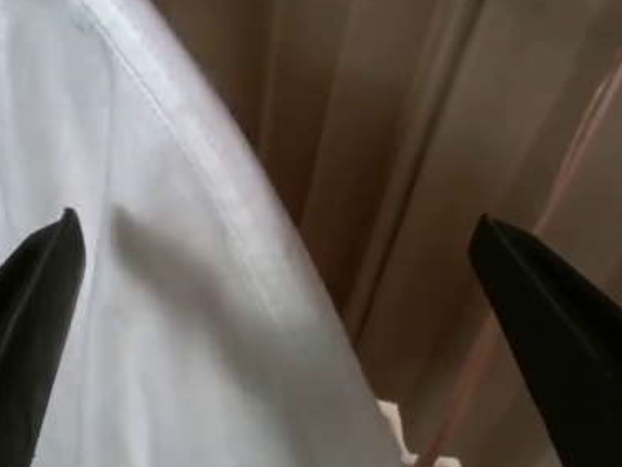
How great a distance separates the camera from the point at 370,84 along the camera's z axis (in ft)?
3.087

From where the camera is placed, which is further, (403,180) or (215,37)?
(215,37)

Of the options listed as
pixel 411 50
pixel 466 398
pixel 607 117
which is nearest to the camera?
pixel 607 117

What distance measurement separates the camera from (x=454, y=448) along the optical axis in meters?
1.243

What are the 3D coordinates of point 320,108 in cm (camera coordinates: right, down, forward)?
(1.6, -23.7, 104.1)

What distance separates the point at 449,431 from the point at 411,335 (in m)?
0.233

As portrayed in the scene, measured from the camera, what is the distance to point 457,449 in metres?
1.245

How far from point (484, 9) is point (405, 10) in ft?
0.472

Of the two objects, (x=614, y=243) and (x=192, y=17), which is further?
(x=192, y=17)

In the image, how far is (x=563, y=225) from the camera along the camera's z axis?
2.626ft

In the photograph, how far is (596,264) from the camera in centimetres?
82.2

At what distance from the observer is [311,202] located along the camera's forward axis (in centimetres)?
116.2

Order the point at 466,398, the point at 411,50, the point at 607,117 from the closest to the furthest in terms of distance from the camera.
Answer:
the point at 607,117
the point at 411,50
the point at 466,398

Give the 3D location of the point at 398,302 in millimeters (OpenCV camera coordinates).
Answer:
(175, 143, 1109)

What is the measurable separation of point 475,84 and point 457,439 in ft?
2.687

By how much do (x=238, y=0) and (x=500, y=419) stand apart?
99.9 centimetres

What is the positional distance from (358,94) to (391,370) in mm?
652

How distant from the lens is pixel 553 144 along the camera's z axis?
775 millimetres

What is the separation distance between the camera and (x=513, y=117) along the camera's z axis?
2.603 feet

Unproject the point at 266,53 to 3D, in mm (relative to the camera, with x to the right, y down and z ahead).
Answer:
(-90, -356, 1076)

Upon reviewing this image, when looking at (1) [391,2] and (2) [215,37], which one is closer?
(1) [391,2]

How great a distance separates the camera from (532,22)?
710mm

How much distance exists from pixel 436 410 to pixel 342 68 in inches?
29.04
